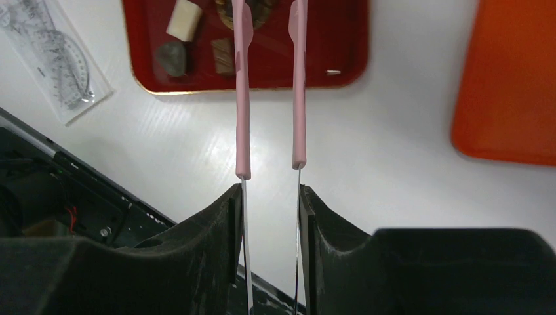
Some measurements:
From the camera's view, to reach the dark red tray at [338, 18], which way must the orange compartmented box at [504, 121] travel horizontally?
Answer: left
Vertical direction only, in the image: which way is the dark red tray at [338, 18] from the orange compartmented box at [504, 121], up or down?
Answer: up
